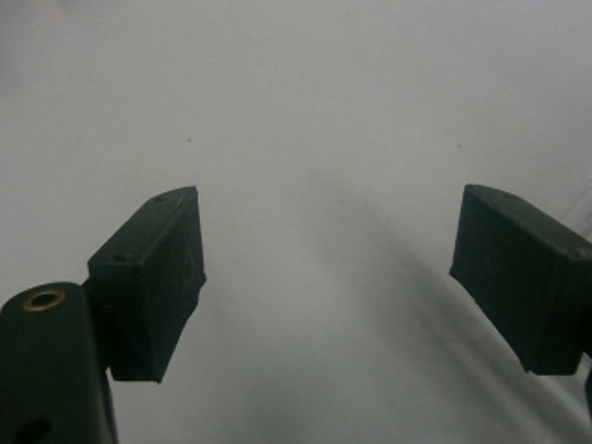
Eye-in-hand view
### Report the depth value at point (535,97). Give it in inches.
5.8

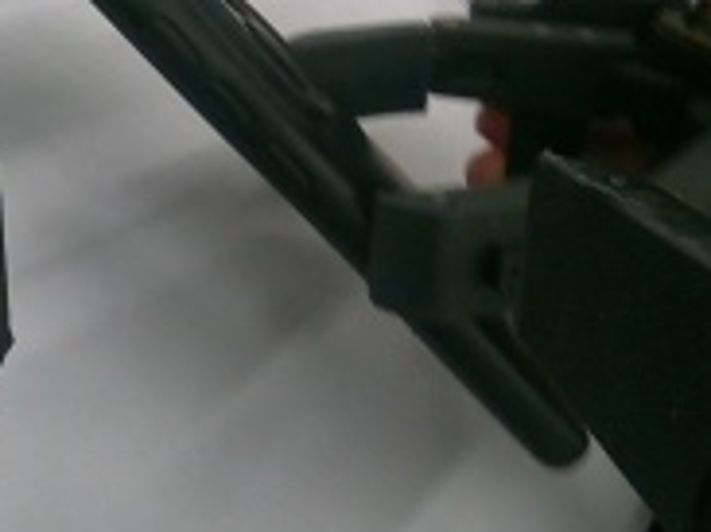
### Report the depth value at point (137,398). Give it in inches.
8.2

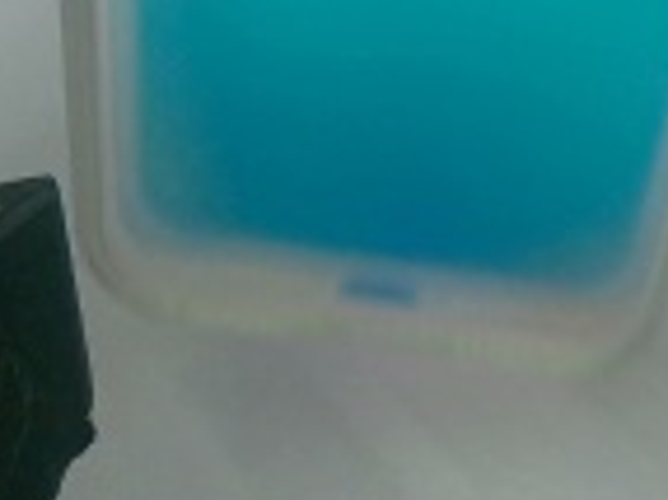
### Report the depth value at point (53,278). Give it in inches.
3.4

